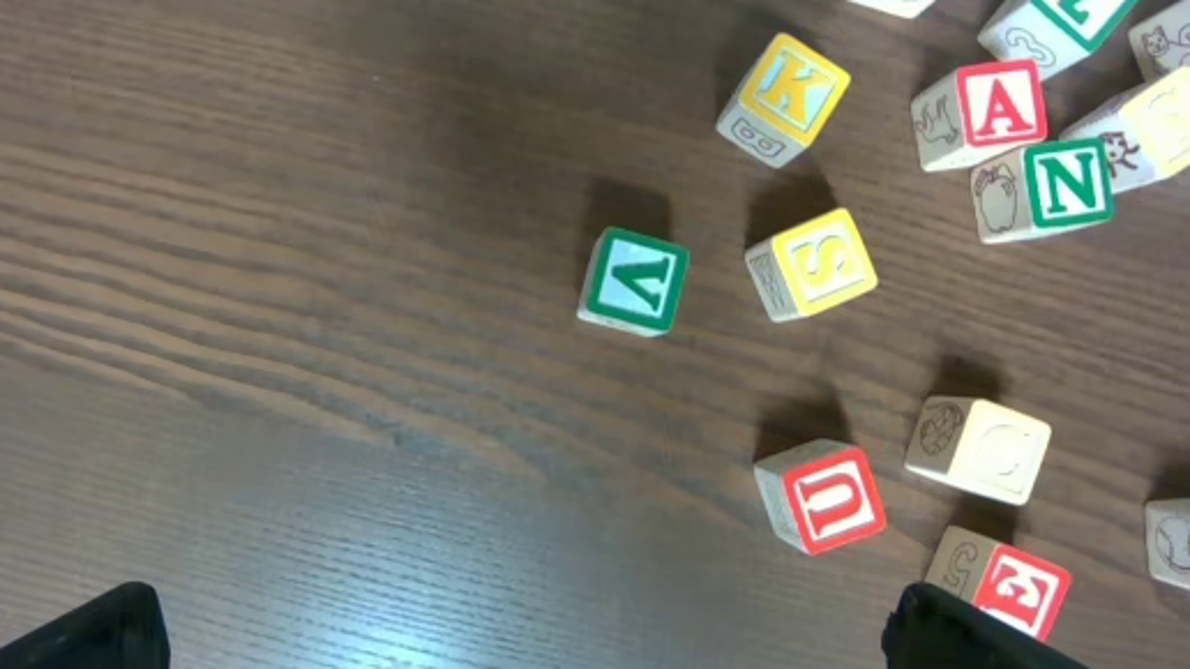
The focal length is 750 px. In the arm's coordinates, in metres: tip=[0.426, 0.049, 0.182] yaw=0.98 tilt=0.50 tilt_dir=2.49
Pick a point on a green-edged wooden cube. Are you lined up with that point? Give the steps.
Green-edged wooden cube: at (639, 266)
Going straight down, the gripper lands at: (499, 476)
Offset right in the image ≈ 0.047 m
Offset up in the image ≈ 0.075 m
Image right, in the arm's axes = (cos(yaw), sin(yaw)) = (cos(0.98), sin(0.98)) = (0.557, 0.830)
Image up, in the arm's axes = (-sin(yaw), cos(yaw)) = (-0.830, 0.557)
Move = offset right × image right + offset up × image up = 0.047 × (0.557, 0.830) + 0.075 × (-0.830, 0.557) = (-0.036, 0.081) m
New position = tip + move = (0.426, 0.049) + (-0.036, 0.081) = (0.390, 0.130) m
Length of the move = √((-0.036)² + 0.081²) = 0.089 m
Lined up (within 0.02 m)? 0.089 ≥ 0.02, so no
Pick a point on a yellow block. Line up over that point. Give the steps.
Yellow block: at (794, 88)
Going straight down, the gripper lands at: (499, 476)
Offset right in the image ≈ 0.101 m
Offset up in the image ≈ 0.139 m
Image right, in the arm's axes = (cos(yaw), sin(yaw)) = (cos(0.98), sin(0.98)) = (0.557, 0.830)
Image up, in the arm's axes = (-sin(yaw), cos(yaw)) = (-0.830, 0.557)
Move = offset right × image right + offset up × image up = 0.101 × (0.557, 0.830) + 0.139 × (-0.830, 0.557) = (-0.059, 0.161) m
New position = tip + move = (0.426, 0.049) + (-0.059, 0.161) = (0.367, 0.210) m
Length of the move = √((-0.059)² + 0.161²) = 0.171 m
Already lined up (within 0.02 m)? 0.171 ≥ 0.02, so no
